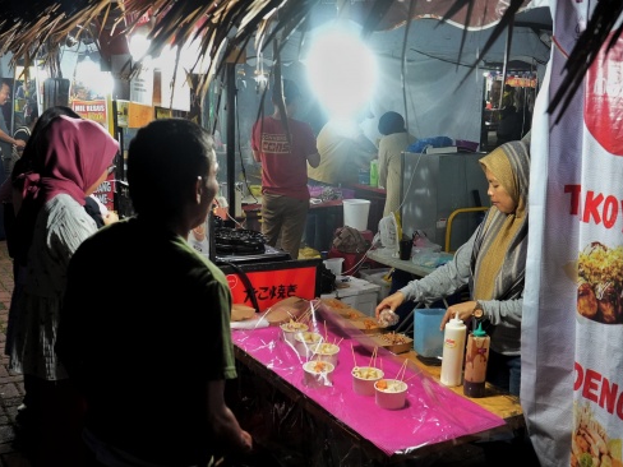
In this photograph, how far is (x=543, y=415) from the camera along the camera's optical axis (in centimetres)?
269

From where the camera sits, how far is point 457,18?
3.79 metres

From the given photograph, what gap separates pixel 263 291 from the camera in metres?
4.51

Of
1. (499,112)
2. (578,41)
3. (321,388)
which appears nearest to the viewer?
(578,41)

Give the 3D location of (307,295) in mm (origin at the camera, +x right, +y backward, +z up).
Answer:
(-31, -4732, -436)

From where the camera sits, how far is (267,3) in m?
2.20

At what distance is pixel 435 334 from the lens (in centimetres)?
345

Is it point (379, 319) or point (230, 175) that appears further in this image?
point (230, 175)

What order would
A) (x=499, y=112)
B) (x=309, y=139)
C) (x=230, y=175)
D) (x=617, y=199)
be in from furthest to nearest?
(x=499, y=112)
(x=309, y=139)
(x=230, y=175)
(x=617, y=199)

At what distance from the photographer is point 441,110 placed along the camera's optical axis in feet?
36.0

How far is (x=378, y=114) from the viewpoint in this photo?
11.9 meters

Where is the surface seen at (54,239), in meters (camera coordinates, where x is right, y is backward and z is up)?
(-1.22, -3.22, -0.03)

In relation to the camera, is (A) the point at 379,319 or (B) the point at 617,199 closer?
(B) the point at 617,199

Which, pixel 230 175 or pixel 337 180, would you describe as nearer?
pixel 230 175

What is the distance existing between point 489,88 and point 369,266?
3839mm

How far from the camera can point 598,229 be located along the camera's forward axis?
2.39m

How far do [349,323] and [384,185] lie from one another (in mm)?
5968

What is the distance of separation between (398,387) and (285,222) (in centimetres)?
500

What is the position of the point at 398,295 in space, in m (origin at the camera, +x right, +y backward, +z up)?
(0.51, -3.86, -0.36)

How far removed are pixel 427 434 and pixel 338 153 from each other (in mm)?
7886

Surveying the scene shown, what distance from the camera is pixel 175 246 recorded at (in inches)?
81.0

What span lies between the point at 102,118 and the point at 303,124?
219 cm

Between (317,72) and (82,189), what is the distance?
223 inches
